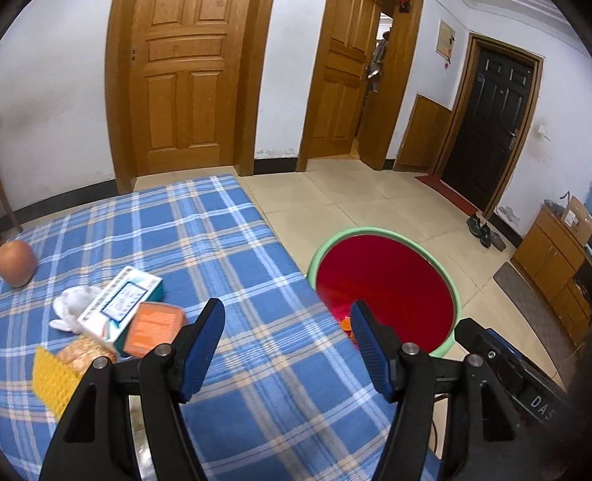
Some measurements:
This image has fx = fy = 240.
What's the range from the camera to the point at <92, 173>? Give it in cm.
about 105.5 centimeters
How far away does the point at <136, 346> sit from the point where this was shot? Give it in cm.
about 13.6 centimeters
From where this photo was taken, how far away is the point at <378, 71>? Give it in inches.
about 71.9 inches
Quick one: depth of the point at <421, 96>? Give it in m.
about 1.752 meters
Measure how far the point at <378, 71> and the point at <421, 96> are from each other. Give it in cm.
about 49.2 centimeters
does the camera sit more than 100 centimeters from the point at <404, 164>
yep
